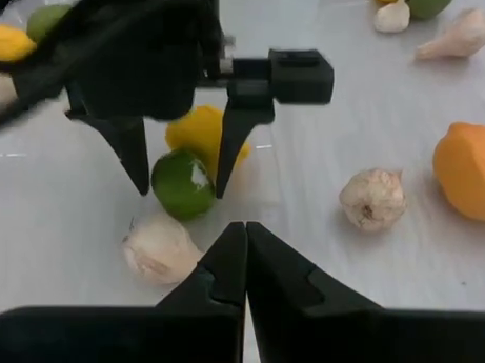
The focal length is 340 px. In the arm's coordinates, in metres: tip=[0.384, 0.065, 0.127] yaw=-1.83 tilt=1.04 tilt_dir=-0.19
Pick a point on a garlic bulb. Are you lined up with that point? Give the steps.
Garlic bulb: pixel (467, 35)
Spot straight below the gripper: (257, 335)
Error right in the image ~ 0.220 m
Error up in the image ~ 0.256 m
Image right, in the arm's axes = (cos(yaw), sin(yaw)) = (cos(-1.83), sin(-1.83)) = (-0.256, -0.967)
Image up, in the arm's axes = (-sin(yaw), cos(yaw)) = (0.967, -0.256)
Move = error right * image right + error up * image up = 0.220 * (-0.256, -0.967) + 0.256 * (0.967, -0.256) = (0.191, -0.278) m
Target = tip + move = (0.384, 0.065) + (0.191, -0.278) = (0.575, -0.213) m
Length of the move = sqrt(0.191**2 + (-0.278)**2) = 0.337 m
Lined up (within 0.02 m)? 0.337 >= 0.02, so no
